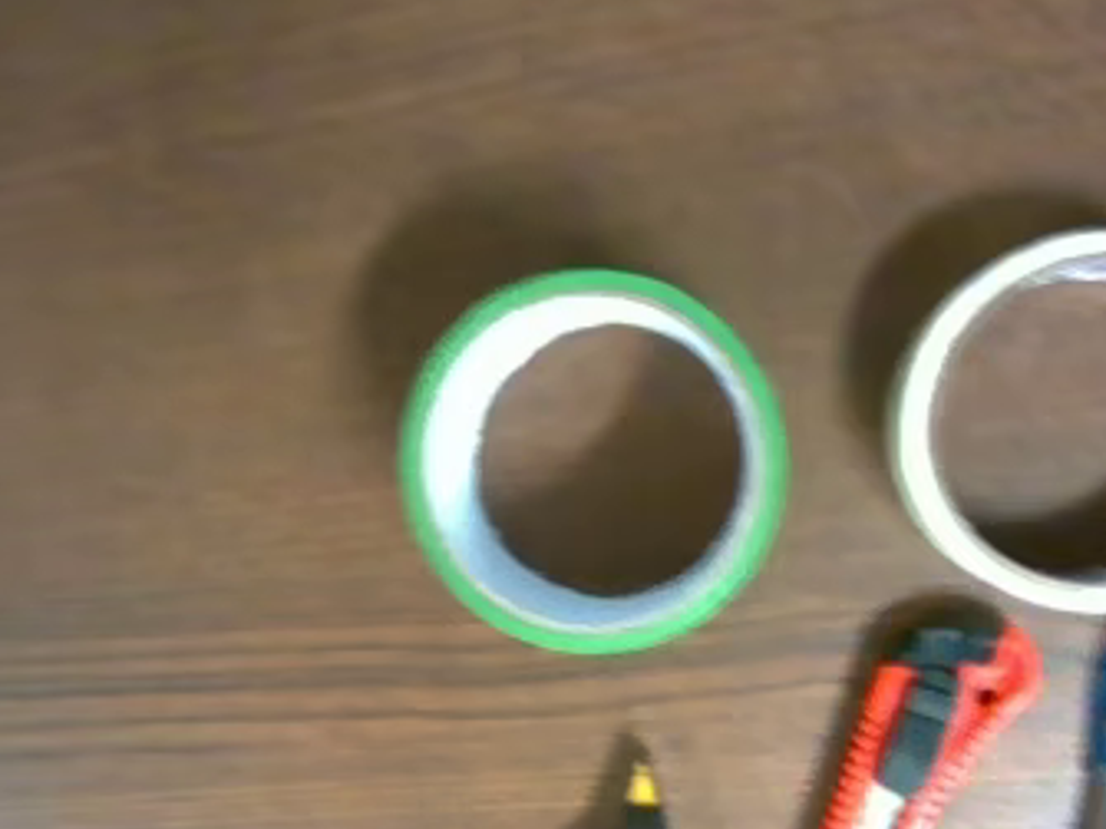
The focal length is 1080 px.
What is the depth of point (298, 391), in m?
0.315
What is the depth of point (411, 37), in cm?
30.1
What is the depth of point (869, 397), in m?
0.287
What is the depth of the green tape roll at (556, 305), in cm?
25.2
